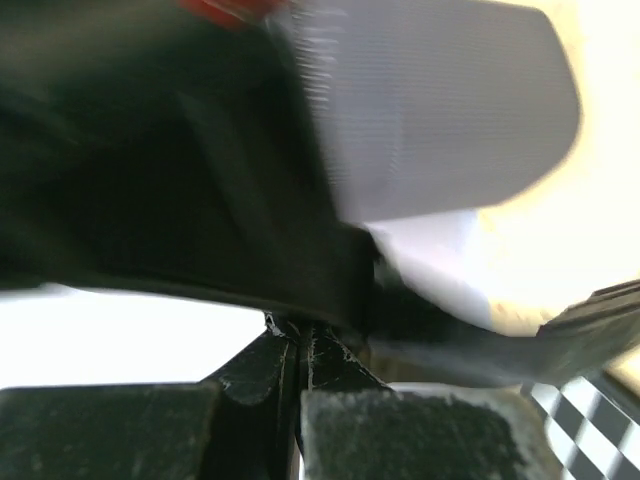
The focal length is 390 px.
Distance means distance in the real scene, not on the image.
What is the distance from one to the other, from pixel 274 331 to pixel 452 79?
0.327 m

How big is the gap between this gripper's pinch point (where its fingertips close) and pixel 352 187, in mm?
224

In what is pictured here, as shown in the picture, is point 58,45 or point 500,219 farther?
point 500,219

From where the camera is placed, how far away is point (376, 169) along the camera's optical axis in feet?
1.139

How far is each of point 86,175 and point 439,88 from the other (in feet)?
1.126

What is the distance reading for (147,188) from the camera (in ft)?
0.226

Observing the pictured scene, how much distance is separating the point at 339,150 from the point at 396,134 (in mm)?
54

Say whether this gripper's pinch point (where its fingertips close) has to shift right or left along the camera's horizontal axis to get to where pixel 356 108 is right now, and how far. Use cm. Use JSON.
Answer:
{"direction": "right", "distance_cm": 3.3}

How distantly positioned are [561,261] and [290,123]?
427 mm

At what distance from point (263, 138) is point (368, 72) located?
284 millimetres

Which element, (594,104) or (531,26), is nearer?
(594,104)

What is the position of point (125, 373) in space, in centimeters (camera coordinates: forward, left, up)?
(50.0, 26.0, -16.9)

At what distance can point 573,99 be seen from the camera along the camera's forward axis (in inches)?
15.23

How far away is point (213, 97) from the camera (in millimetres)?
68

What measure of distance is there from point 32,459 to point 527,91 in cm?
44.3

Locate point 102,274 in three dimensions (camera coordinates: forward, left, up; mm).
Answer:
(67, 39, -5)

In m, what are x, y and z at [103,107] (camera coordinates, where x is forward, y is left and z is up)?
(0.058, 0.033, 0.020)

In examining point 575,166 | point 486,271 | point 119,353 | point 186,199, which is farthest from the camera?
point 486,271

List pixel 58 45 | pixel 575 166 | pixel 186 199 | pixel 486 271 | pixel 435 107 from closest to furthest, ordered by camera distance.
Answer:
pixel 58 45 < pixel 186 199 < pixel 435 107 < pixel 575 166 < pixel 486 271

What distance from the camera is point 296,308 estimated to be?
10.4 cm

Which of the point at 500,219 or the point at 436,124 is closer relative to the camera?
the point at 436,124

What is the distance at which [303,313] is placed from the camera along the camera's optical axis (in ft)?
0.348

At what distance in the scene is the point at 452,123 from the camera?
35.3 cm

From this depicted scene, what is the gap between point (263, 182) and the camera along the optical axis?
84 mm

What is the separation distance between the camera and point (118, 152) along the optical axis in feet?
0.209

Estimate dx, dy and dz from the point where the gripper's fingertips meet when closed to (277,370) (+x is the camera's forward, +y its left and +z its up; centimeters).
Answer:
(-6.7, 0.2, -0.2)

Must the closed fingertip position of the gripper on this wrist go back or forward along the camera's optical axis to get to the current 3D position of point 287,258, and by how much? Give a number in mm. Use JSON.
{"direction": "back", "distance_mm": 51}
